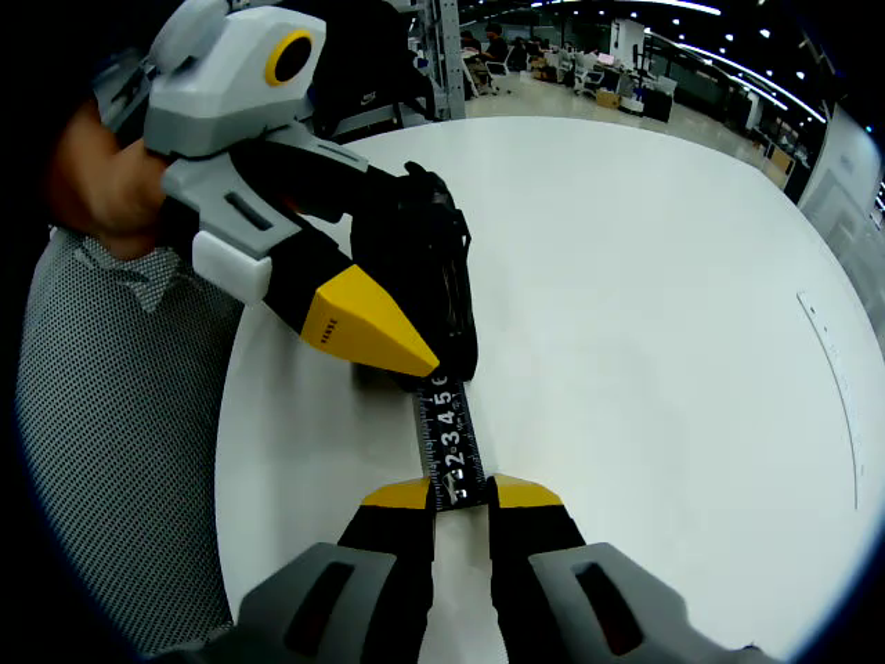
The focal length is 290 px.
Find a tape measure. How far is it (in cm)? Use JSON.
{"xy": [452, 462], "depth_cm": 11.4}
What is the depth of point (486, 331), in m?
0.168
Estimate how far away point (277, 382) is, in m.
0.162
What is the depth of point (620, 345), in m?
0.155
